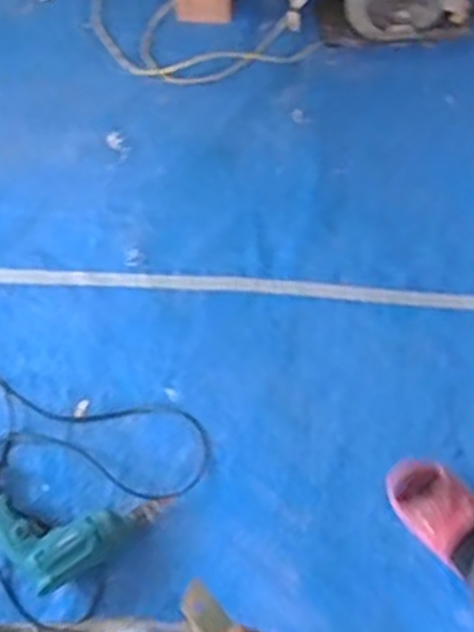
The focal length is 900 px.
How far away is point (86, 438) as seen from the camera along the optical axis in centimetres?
150.6

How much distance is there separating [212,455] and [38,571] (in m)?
0.311

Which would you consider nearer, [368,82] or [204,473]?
[204,473]

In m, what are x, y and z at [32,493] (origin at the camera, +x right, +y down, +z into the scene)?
(-0.318, 0.275, 1.470)

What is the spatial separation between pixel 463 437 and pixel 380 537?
0.703ft

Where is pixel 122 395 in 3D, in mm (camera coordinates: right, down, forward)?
(-189, 129, 1533)

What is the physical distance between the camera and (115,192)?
1623mm

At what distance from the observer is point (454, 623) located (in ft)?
4.590

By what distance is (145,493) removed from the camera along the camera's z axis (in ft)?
4.805

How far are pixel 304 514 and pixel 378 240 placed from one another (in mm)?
490

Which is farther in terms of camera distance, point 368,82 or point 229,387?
point 368,82

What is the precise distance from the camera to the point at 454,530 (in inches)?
54.22

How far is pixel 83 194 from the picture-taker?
64.44 inches

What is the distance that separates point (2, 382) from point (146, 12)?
0.749 meters

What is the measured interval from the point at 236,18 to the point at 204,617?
54.13 inches

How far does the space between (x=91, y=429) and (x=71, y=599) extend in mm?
258

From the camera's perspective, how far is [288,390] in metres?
1.508

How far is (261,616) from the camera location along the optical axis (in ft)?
4.689

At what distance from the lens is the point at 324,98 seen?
5.476ft

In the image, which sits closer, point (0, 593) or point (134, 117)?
point (0, 593)

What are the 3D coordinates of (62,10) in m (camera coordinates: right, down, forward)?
(-0.342, -0.602, 1.739)
